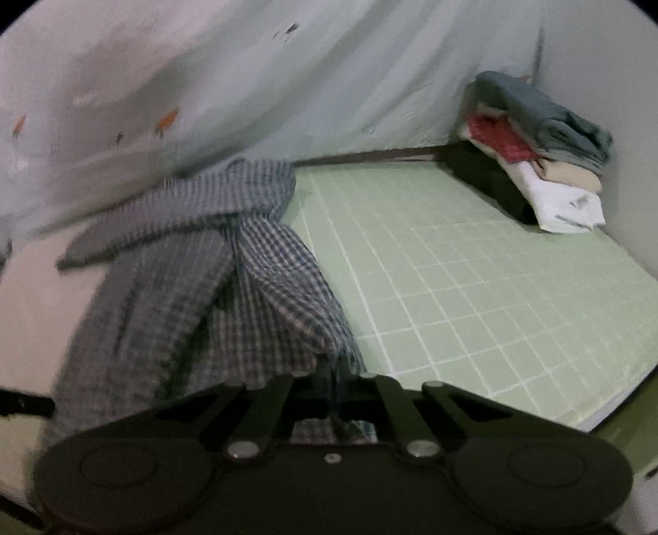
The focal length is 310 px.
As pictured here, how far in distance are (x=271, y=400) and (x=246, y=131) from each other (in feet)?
2.042

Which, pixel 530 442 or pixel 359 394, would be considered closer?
pixel 530 442

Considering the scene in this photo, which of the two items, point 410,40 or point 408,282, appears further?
point 410,40

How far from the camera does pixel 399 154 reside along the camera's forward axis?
0.712 metres

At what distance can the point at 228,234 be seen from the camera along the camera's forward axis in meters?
0.400

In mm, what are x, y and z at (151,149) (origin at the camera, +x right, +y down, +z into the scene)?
(-383, -285, 508)

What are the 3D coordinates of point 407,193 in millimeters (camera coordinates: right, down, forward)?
(139, -180, 567)

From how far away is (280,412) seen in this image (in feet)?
0.238

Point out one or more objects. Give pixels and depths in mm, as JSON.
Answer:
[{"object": "bed", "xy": [473, 288], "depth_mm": 344}, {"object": "pale curtain", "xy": [329, 82], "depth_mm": 520}]

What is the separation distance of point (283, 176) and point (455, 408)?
486 mm

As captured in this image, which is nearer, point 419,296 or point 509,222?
point 419,296

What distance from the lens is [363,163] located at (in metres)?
0.715

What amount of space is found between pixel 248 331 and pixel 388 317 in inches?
5.57

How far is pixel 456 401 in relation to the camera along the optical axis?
0.257ft

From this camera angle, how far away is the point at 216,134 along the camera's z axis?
0.538m

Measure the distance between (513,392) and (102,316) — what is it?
45.2 cm

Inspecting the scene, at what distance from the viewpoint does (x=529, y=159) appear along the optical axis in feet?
1.451

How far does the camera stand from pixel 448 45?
0.472m
